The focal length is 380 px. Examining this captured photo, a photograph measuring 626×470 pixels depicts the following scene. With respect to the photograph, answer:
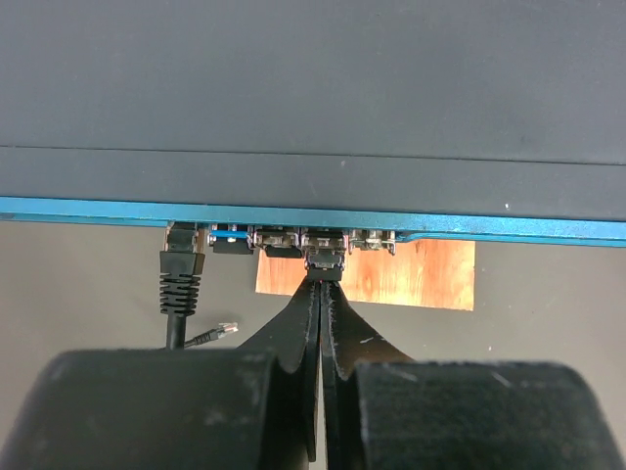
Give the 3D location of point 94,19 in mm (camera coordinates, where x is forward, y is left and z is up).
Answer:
(118, 70, 67)

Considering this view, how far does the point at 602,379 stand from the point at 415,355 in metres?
0.189

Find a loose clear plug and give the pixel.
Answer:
[227,328]

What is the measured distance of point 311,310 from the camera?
0.347 feet

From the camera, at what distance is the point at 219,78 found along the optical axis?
0.371 feet

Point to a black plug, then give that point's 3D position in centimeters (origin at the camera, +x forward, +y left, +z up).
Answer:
(183,260), at (13.1, 4.6, -0.9)

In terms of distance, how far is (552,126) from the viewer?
4.18 inches

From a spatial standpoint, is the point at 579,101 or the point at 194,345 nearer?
the point at 579,101

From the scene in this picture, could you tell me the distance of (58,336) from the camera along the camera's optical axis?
399mm

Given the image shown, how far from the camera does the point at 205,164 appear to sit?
11.1cm

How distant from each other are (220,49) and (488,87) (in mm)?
79

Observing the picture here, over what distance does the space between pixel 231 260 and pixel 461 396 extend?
38.9cm

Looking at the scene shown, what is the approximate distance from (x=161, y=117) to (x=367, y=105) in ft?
0.200

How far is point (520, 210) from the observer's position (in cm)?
10.4

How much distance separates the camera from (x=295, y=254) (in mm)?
132

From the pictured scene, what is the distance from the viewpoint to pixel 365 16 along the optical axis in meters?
0.113

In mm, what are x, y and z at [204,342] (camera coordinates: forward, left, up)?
(389, 116, -109)

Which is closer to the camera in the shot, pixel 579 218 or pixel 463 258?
pixel 579 218

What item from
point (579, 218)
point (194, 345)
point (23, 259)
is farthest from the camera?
point (23, 259)
